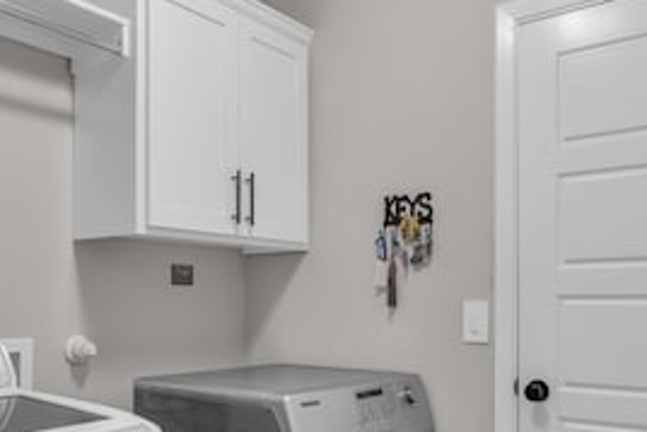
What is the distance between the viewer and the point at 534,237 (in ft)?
6.52

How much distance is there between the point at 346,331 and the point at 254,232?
0.49m

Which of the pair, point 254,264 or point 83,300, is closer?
point 83,300

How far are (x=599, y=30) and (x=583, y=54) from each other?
0.08 metres

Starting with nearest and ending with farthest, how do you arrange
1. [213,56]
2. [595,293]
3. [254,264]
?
1. [595,293]
2. [213,56]
3. [254,264]

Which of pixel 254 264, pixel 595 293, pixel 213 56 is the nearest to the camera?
pixel 595 293

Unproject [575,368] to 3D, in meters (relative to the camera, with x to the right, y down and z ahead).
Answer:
(0.74, 0.45, 1.87)

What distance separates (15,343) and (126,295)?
0.43 meters

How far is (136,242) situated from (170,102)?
20.9 inches

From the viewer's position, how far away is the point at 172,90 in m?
2.07

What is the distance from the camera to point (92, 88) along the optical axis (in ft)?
6.99

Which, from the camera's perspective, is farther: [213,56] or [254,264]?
[254,264]

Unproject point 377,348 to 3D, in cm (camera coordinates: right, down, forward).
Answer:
(19, 48, 229)

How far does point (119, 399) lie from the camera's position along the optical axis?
216 cm

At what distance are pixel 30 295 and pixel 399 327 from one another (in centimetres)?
117

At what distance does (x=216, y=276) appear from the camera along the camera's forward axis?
2.60 m

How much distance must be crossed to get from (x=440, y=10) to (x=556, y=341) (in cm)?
117

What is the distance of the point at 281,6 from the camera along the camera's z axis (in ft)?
9.09

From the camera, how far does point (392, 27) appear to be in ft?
7.96

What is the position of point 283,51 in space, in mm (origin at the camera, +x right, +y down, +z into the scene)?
(-137, -567, 2487)

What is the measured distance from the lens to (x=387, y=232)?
2.31m

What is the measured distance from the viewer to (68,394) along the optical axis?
6.67 feet
